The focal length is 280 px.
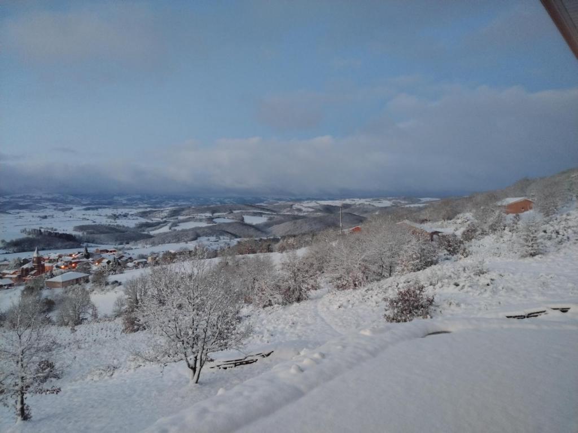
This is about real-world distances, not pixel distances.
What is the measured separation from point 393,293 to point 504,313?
739 cm

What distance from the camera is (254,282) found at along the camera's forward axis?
27422 millimetres

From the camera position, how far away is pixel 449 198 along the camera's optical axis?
6312 centimetres

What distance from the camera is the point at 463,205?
5253 centimetres

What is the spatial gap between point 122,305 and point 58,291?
18.0 metres

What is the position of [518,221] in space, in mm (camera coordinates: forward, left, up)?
(23000, -18978, -444)

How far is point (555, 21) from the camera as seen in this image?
2.21 metres

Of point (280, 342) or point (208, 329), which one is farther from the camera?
point (280, 342)

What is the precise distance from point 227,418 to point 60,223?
3050 inches

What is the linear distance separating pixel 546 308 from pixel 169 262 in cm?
1496

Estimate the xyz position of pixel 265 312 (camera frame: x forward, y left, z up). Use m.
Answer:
(21.53, 1.86, -7.45)

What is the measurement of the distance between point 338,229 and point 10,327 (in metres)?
43.9

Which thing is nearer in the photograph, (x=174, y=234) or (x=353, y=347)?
(x=353, y=347)

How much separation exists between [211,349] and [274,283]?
16.0 meters

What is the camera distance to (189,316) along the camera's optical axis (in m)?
8.80

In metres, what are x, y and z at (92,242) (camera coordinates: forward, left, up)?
(64.81, 45.85, -5.99)

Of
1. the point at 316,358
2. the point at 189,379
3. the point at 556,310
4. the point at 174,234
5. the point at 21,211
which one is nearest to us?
the point at 316,358

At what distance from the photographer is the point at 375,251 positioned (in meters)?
23.7

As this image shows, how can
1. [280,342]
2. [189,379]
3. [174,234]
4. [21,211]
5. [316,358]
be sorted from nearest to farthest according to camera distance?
[316,358]
[189,379]
[280,342]
[21,211]
[174,234]

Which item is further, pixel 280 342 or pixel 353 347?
pixel 280 342

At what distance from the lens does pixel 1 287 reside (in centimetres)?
4016

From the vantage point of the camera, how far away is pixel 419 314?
434 inches

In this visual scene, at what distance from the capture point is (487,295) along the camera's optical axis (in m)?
12.1
